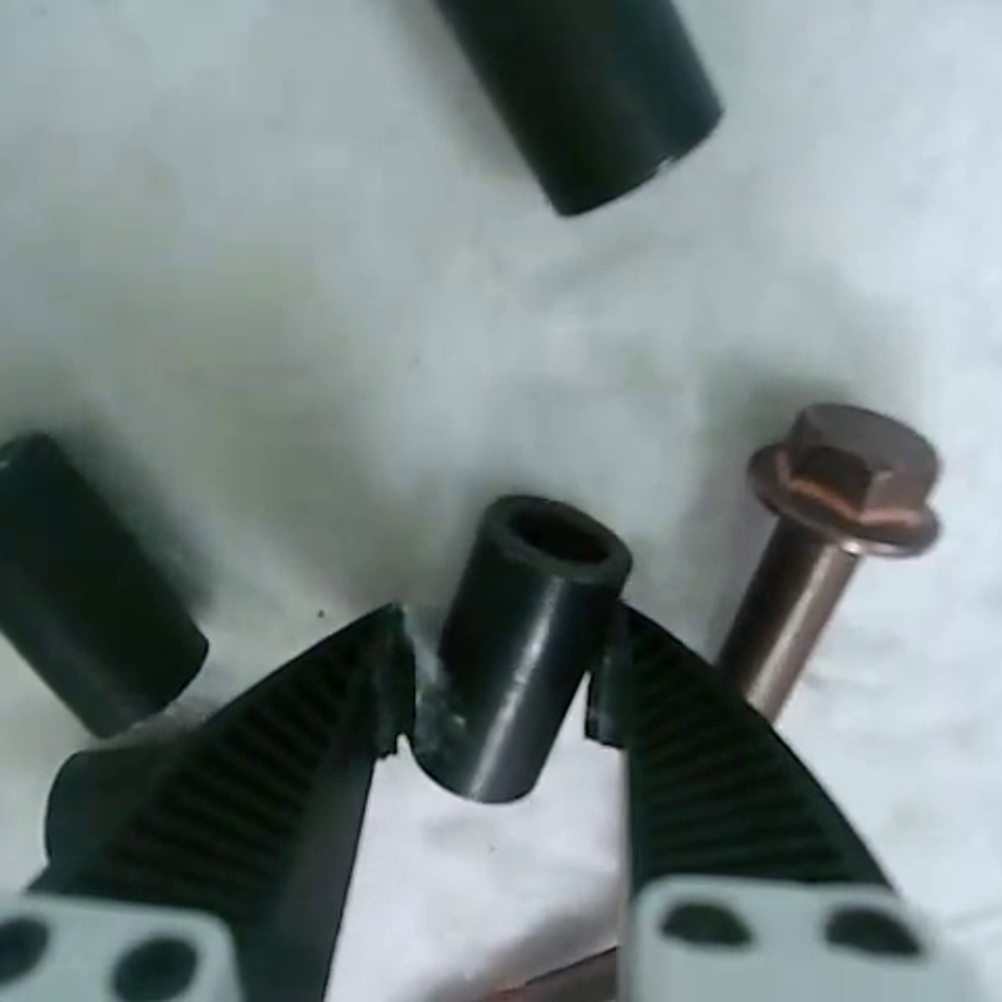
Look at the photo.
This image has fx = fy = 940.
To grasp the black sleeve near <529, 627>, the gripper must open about 0.8 inches.
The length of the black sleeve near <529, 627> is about 1.6 inches.
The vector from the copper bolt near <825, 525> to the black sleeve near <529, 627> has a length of 1.5 inches.
